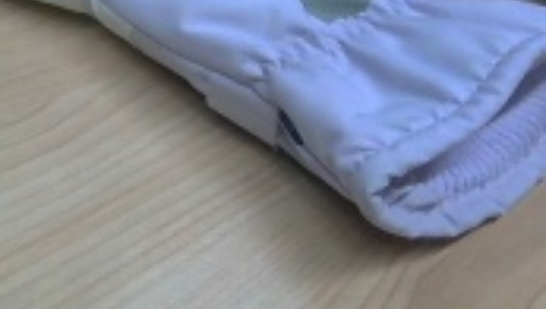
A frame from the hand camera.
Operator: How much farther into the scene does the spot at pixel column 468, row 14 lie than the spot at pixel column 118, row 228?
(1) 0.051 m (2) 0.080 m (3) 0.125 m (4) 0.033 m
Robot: (4)
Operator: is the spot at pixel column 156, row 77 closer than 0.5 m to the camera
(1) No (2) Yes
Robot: (2)
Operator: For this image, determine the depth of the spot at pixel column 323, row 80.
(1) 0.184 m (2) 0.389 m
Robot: (1)
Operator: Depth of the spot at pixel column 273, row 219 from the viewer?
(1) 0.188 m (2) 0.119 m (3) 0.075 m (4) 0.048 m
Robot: (1)
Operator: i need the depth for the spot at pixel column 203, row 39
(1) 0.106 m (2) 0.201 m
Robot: (2)
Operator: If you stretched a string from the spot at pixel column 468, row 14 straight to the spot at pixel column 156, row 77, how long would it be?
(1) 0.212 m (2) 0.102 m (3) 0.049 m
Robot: (2)
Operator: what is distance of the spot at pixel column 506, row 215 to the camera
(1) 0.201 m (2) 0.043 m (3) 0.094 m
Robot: (1)
